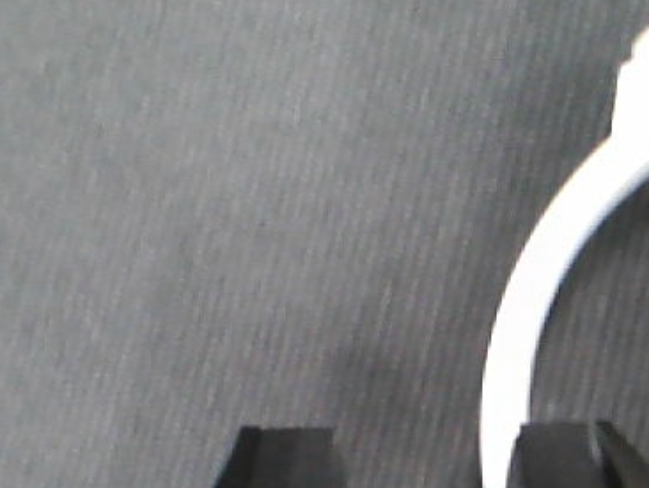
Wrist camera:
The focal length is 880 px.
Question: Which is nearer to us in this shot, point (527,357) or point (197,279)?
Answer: Point (527,357)

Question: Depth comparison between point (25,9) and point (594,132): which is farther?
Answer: Point (25,9)

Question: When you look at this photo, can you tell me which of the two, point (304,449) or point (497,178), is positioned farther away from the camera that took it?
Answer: Point (497,178)

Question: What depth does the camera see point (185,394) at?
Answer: 17.5cm

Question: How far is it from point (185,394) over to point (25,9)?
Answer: 9.0cm

